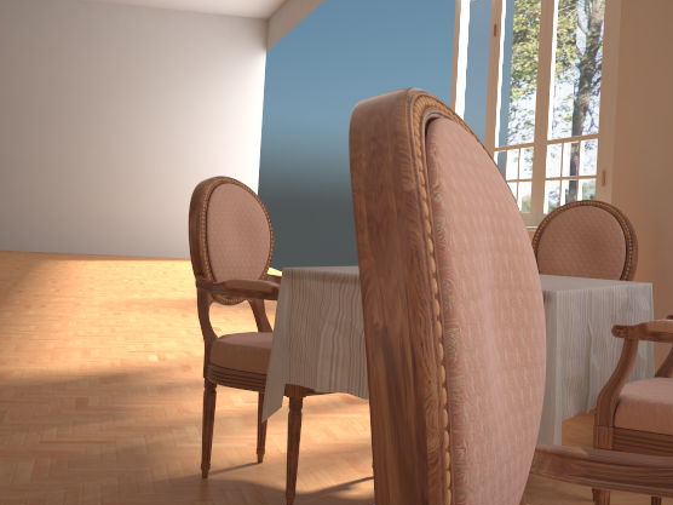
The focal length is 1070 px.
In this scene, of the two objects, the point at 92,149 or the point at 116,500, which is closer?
the point at 116,500

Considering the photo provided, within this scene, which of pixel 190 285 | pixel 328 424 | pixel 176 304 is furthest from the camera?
pixel 190 285

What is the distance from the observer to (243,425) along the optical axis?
4192 mm

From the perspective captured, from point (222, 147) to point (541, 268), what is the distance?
1414 cm

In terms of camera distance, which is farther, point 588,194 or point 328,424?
point 588,194

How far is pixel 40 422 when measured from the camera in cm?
409

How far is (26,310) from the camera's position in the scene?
26.5 feet

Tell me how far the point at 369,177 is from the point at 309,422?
3666mm

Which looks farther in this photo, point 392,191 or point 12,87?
point 12,87

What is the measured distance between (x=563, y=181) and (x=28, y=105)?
42.0ft

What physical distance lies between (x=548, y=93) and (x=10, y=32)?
41.9ft

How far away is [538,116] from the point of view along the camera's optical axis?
610 centimetres

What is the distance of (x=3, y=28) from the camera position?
55.0ft

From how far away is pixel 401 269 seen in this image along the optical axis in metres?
0.69

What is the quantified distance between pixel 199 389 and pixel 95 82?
12977 millimetres

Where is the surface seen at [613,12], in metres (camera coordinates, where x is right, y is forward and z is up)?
(1.38, 5.23, 1.19)

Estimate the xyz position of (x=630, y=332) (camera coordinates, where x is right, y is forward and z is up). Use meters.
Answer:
(0.69, 2.52, -0.19)

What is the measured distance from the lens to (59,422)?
4.10 meters

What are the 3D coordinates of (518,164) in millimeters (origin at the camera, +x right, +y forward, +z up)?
(1092, 6365, 529)

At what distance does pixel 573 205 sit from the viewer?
3.81 metres

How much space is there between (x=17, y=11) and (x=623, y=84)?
1448 centimetres

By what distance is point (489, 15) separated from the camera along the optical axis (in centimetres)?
700

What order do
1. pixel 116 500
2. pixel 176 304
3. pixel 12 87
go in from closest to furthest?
1. pixel 116 500
2. pixel 176 304
3. pixel 12 87
